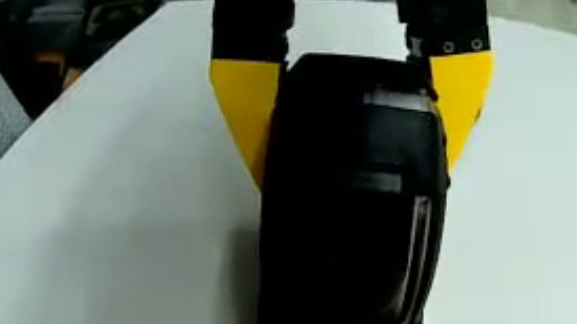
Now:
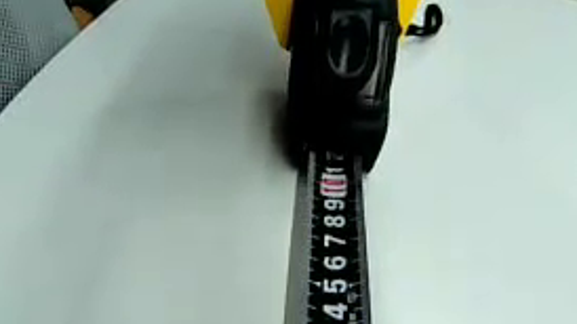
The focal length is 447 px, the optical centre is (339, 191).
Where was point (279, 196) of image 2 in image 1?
out of view
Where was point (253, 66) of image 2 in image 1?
[234, 193]
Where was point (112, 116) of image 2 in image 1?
[48, 281]
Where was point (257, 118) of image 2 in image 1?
[238, 293]
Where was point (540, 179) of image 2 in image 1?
out of view
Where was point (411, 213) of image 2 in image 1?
out of view
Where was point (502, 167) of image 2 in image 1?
out of view
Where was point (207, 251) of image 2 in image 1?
out of view
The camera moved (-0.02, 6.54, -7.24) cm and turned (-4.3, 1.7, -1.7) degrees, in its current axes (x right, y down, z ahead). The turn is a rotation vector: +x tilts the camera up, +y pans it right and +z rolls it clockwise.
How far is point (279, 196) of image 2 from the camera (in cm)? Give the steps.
In image 1: out of view, so can't triangulate
Depth ≈ 19.9 cm
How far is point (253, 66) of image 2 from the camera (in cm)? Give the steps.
In image 1: (234, 193)
Lens distortion: too large to triangulate
Depth ≈ 28.0 cm
